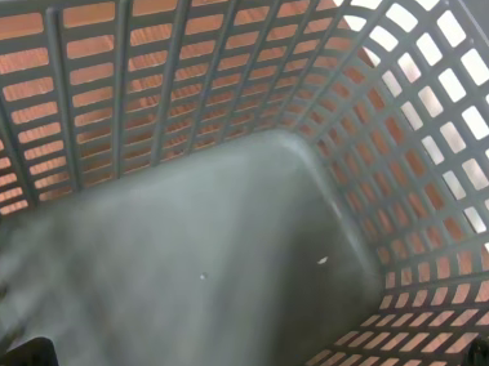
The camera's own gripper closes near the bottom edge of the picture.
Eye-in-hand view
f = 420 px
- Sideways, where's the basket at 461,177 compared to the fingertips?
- Right 16.8cm
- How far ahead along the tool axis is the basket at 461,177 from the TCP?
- 25.3cm
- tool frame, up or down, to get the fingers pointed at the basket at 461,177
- Down
